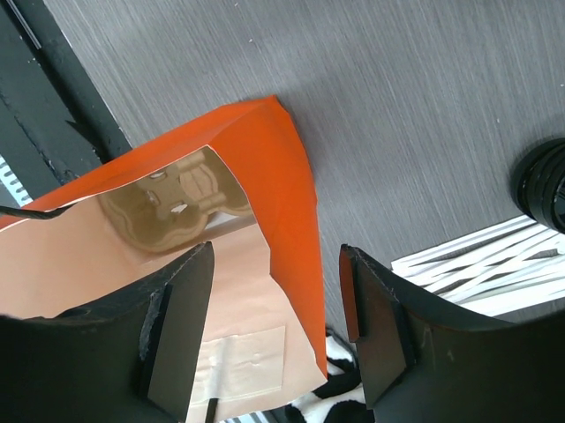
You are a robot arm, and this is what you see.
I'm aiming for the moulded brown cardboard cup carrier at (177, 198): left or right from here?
left

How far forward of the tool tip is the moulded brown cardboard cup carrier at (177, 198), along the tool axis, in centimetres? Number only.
17.0

